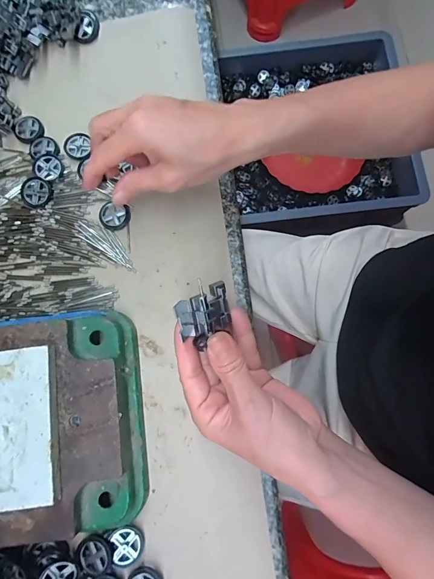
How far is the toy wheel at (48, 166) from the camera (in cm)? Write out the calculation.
Edge pixels: (32, 168), (64, 168)
Physical size ≈ 3.0 cm
Apparent size = 64 − 32 = 32 px
Focal length ≈ 350 px
Depth = focal length × physical size ÷ apparent size = 350 × 3.0 ÷ 32 = 32.8 cm
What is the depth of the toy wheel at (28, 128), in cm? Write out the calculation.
Edge pixels: (13, 129), (44, 129)
Physical size ≈ 3.1 cm
Apparent size = 44 − 13 = 31 px
Depth = focal length × physical size ÷ apparent size = 350 × 3.1 ÷ 31 = 35.0 cm
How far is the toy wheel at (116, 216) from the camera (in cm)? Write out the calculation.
Edge pixels: (98, 216), (130, 216)
Physical size ≈ 3.0 cm
Apparent size = 130 − 98 = 32 px
Depth = focal length × physical size ÷ apparent size = 350 × 3.0 ÷ 32 = 32.8 cm
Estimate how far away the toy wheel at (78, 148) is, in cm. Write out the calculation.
Edge pixels: (77, 133), (77, 160)
Physical size ≈ 2.7 cm
Apparent size = 160 − 133 = 27 px
Depth = focal length × physical size ÷ apparent size = 350 × 2.7 ÷ 27 = 35.0 cm
